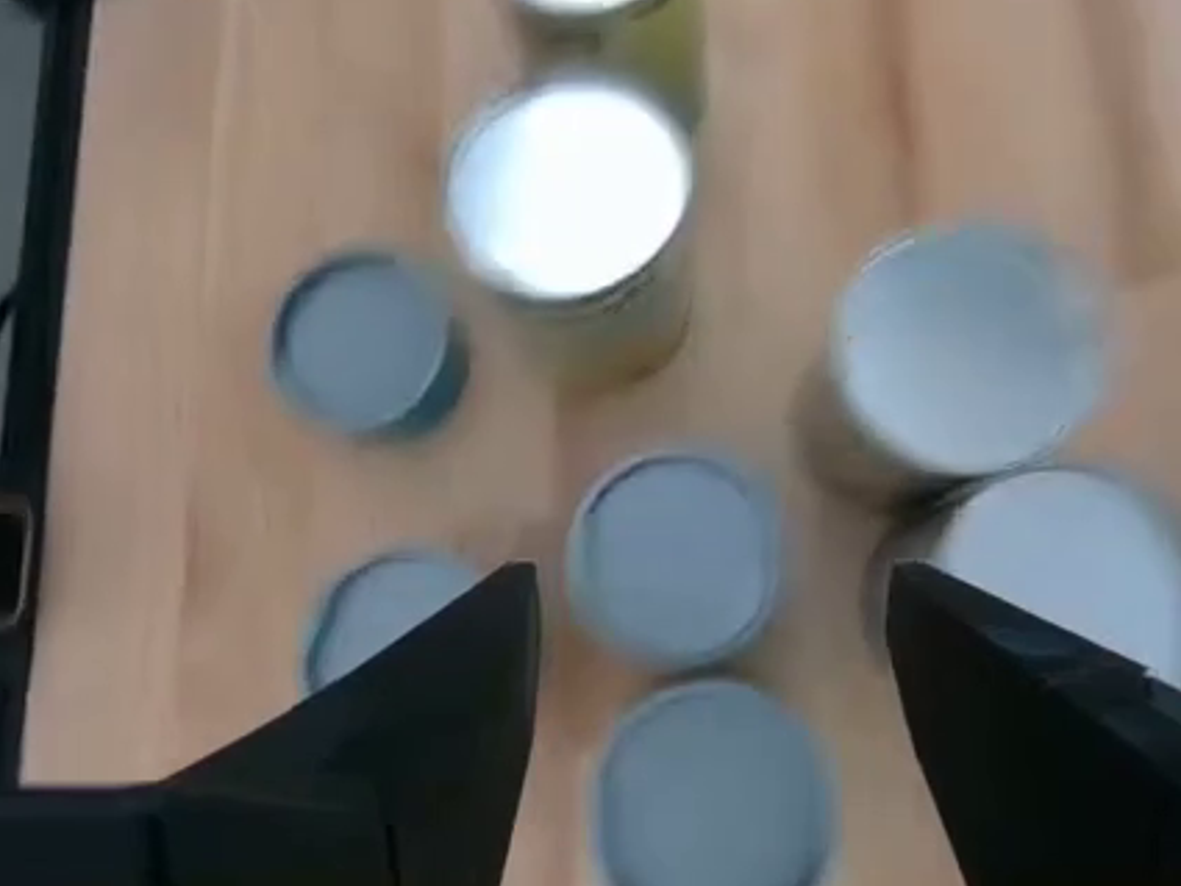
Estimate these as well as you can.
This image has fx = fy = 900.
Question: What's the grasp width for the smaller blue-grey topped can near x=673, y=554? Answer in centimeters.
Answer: 6.2 cm

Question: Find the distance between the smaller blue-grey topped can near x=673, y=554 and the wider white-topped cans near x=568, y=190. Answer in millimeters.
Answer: 108 mm

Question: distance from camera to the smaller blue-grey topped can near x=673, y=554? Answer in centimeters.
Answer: 26.7 cm

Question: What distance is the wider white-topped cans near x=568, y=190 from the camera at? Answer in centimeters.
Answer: 24.1 cm

